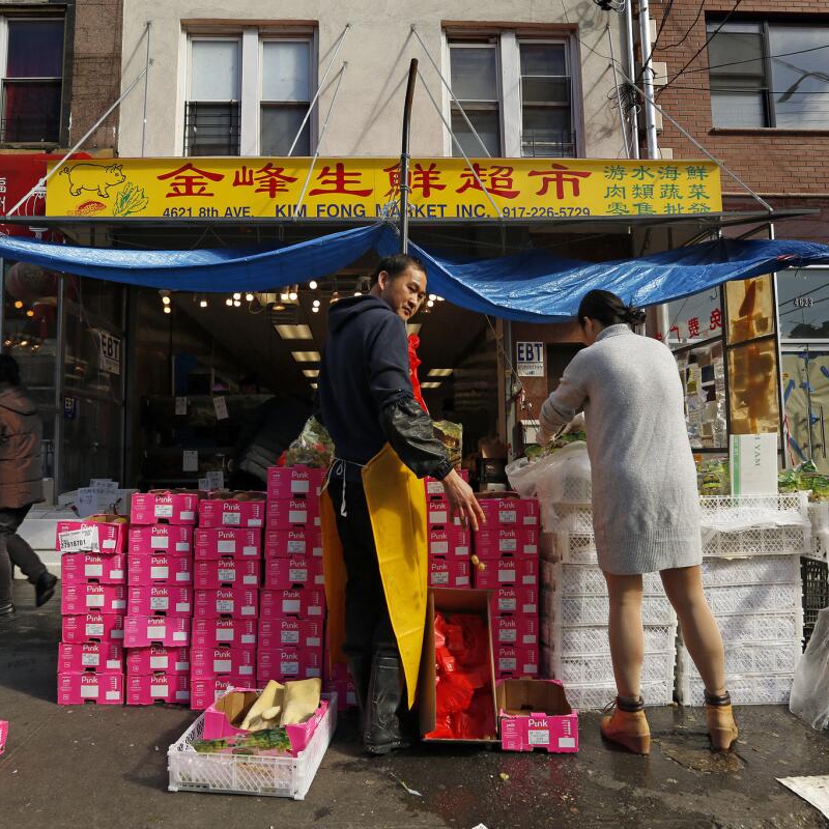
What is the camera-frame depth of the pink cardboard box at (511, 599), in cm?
336.3
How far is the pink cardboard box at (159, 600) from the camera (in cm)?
339.8
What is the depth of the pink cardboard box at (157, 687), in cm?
337.1
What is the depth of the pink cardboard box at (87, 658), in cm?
335.2
